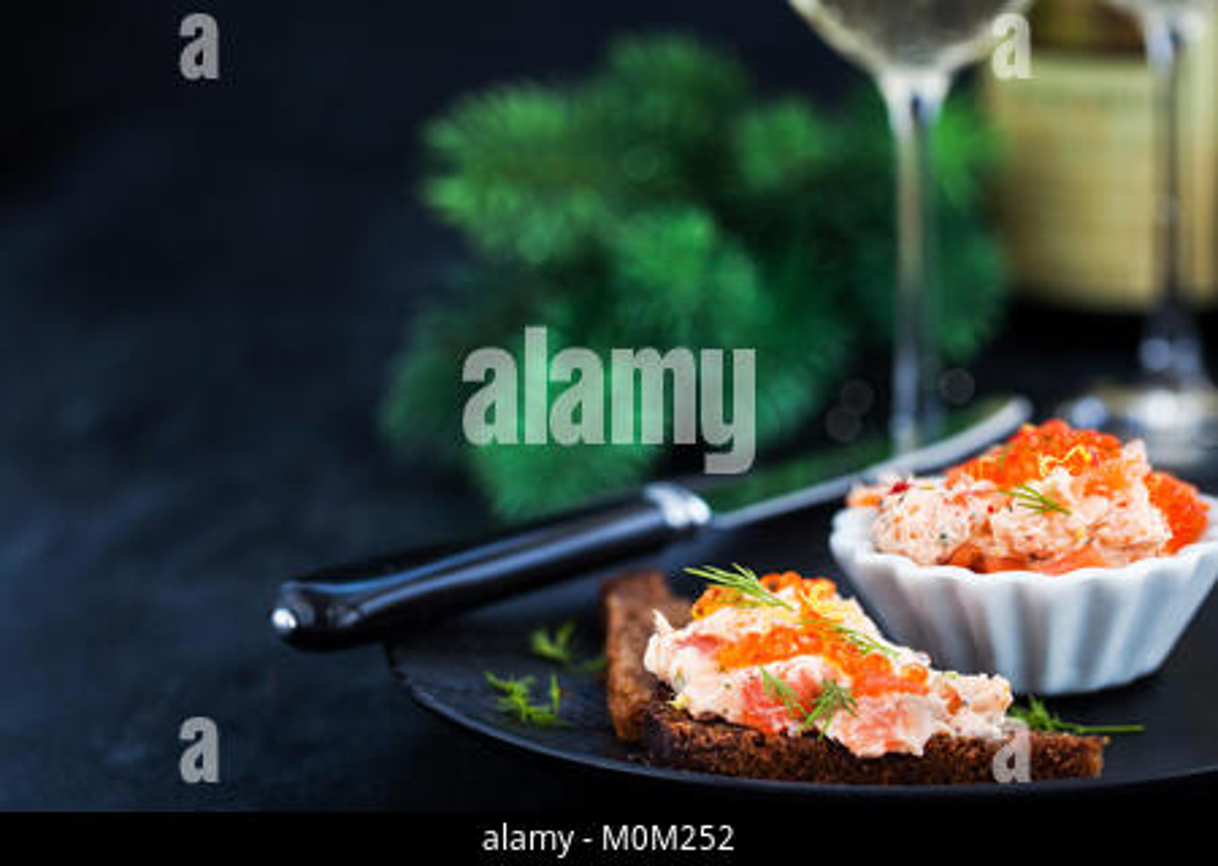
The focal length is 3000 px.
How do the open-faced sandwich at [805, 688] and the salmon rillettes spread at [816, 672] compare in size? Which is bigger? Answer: The open-faced sandwich is the larger one.
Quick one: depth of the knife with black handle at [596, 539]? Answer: Around 67.1 cm.
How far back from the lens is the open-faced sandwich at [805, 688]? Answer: The open-faced sandwich at [805, 688] sits about 56.8 cm away.
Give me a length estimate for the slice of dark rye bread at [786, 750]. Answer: 9.5 cm, roughly.
